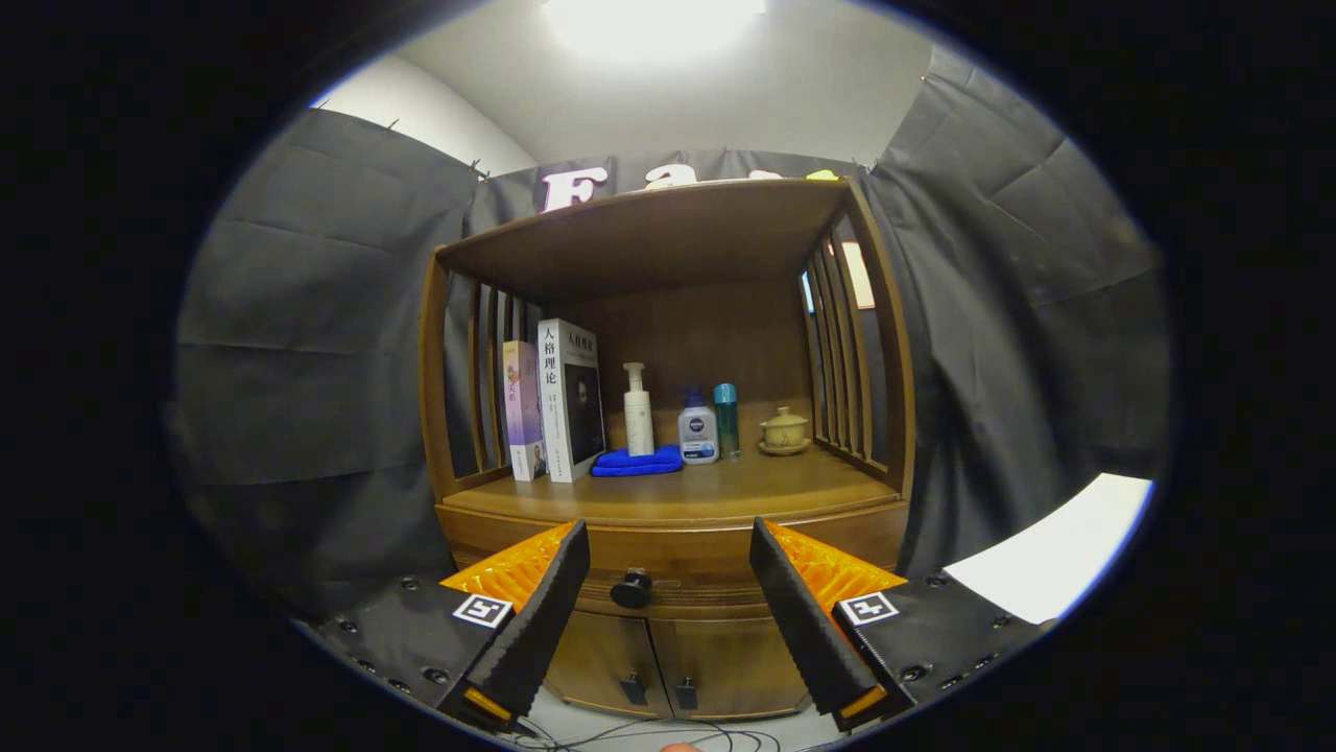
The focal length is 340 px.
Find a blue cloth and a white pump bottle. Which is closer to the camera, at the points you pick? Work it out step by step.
Blue cloth: pixel (614, 466), depth ≈ 49.4 cm
White pump bottle: pixel (638, 398), depth ≈ 56.2 cm
Compare the depths: 49.4 < 56.2
Closer: blue cloth
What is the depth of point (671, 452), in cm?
52.7
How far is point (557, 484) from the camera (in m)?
0.452
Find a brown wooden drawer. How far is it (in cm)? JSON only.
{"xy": [693, 560], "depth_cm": 28.9}
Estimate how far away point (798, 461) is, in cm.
48.5
